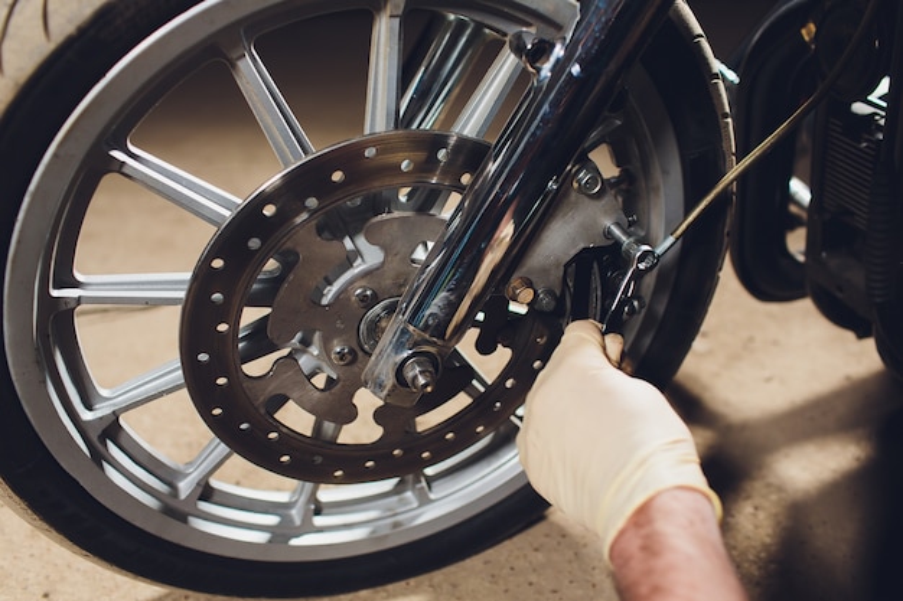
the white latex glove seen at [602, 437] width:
4.5 inches.
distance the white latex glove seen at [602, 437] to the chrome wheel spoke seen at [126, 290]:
15.2 inches.
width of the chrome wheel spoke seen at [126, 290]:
0.9 inches.
